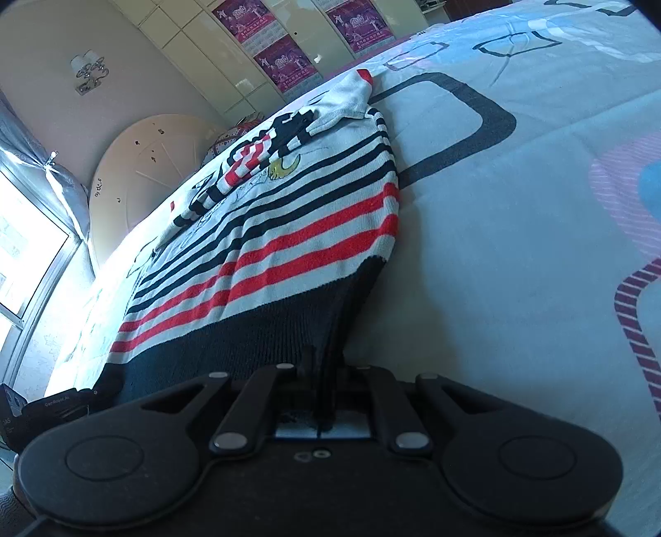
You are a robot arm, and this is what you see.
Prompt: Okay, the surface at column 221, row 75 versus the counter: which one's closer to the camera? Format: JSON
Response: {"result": null}

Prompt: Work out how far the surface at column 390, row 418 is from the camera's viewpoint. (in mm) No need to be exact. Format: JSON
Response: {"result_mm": 67}

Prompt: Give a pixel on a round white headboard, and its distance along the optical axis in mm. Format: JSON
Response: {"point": [136, 165], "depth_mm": 1496}

